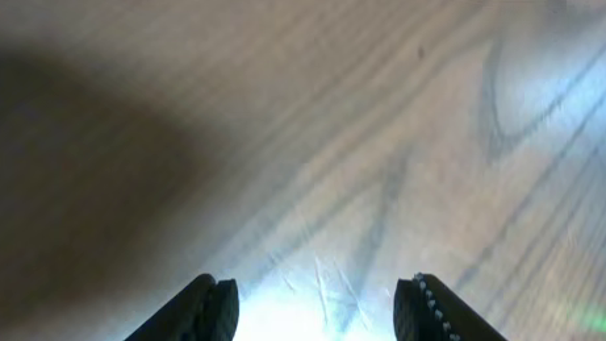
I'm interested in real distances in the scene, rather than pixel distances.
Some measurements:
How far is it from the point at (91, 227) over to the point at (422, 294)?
0.103 m
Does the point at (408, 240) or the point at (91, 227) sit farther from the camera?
the point at (408, 240)
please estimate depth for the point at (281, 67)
0.163 m
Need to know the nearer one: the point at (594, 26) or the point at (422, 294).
the point at (422, 294)
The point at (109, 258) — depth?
0.136 m
